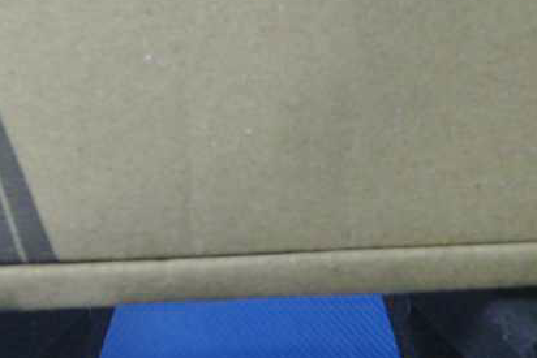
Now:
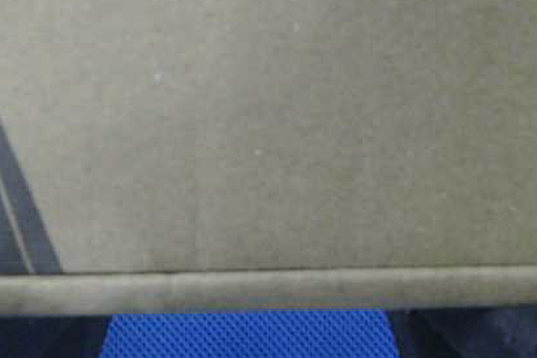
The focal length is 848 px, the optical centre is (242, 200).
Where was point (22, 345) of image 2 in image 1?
on the gripper
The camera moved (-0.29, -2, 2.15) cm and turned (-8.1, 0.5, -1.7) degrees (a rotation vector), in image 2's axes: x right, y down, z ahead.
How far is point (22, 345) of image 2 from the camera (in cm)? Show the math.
In image 1: it moves with the camera, so can't triangulate
Depth by eye ≈ 9.8 cm
